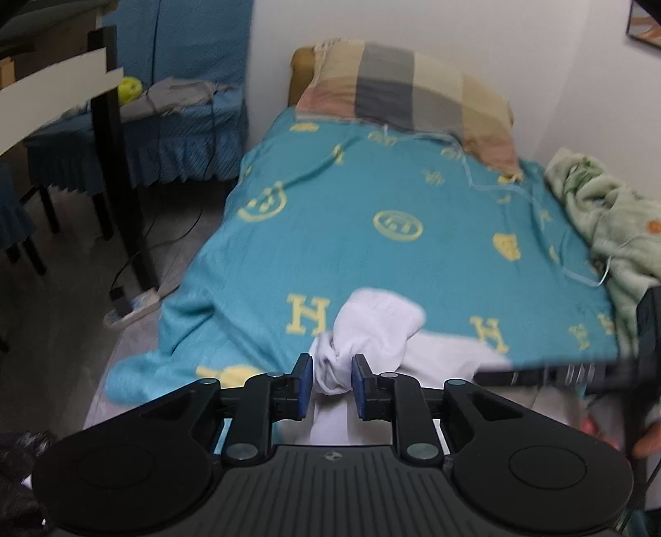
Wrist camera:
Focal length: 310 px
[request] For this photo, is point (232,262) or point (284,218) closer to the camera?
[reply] point (232,262)
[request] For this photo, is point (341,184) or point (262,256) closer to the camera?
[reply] point (262,256)
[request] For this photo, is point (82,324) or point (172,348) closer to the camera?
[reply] point (172,348)
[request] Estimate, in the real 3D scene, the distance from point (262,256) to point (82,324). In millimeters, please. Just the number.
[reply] 704
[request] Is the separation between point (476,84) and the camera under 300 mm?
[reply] Nope.
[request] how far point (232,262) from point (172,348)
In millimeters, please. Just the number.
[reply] 121
